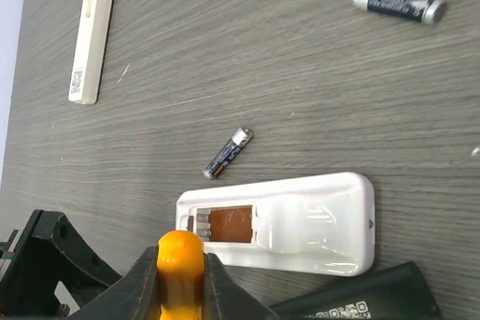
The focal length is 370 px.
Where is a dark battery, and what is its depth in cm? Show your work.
Location: (244, 134)
Edges: (207, 177), (249, 129)
Apparent size = √((249 − 207)² + (177 − 129)²) = 64 px
Real size ≈ 4.2 cm
Distance from the camera = focal length × real size ÷ apparent size = 370 × 4.2 ÷ 64 = 24.3 cm
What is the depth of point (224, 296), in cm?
9.3
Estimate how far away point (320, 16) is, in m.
0.202
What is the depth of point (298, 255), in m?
0.184
